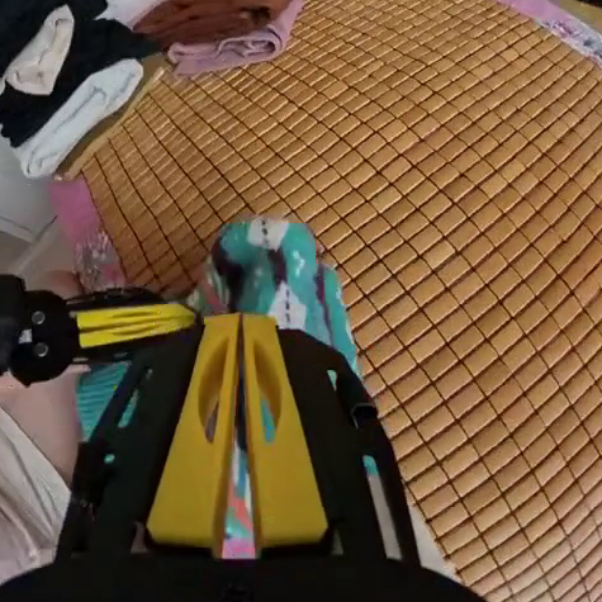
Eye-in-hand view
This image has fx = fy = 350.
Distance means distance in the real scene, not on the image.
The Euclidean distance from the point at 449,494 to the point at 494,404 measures 10.3 cm.
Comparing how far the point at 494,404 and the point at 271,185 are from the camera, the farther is the point at 271,185.
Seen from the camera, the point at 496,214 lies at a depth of 39.1 cm.
